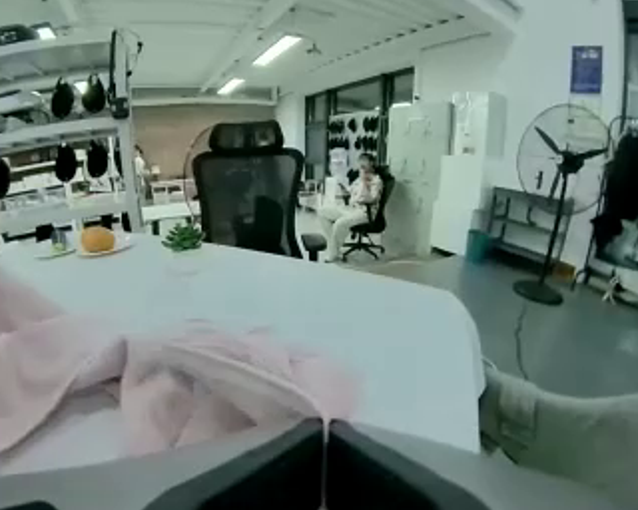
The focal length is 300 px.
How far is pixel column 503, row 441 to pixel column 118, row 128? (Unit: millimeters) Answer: That's roughly 1776 mm.
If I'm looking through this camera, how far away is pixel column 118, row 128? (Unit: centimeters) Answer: 126.7 cm or so.
